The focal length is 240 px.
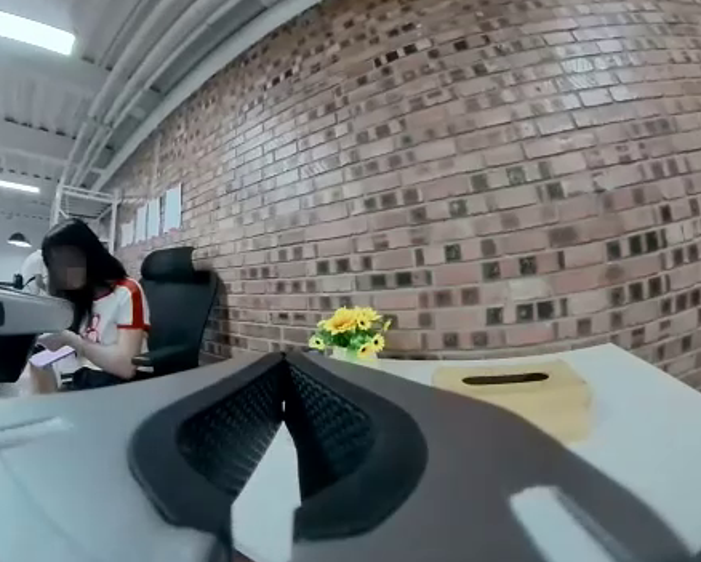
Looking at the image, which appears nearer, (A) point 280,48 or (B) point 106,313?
(B) point 106,313

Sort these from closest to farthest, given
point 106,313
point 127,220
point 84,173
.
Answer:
point 106,313 → point 127,220 → point 84,173

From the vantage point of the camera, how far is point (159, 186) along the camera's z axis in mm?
1236

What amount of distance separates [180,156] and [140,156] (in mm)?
868

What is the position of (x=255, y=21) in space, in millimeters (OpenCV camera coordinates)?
(-465, -1495, 845)

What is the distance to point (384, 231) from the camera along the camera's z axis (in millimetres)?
715

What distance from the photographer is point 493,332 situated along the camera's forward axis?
0.624 meters

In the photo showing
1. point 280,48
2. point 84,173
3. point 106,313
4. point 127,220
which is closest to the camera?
point 106,313

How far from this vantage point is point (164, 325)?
0.894 meters

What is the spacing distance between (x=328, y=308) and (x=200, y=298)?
57.4cm

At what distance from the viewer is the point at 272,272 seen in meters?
0.877

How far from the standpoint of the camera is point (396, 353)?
2.373 ft

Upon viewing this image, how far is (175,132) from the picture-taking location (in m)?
1.159

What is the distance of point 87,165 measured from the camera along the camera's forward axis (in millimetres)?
1638

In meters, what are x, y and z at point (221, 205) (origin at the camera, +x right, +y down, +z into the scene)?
(-0.590, -0.340, 0.977)

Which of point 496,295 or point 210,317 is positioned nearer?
point 496,295

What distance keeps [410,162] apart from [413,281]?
0.341 metres

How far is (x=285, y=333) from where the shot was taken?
86.8cm

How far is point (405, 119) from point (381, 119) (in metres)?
0.079

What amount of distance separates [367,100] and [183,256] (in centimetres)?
99.0

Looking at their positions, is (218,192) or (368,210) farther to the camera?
(218,192)

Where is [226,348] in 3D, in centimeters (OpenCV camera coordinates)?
(-53.8, 32.1, 99.9)

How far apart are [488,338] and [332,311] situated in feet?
1.491
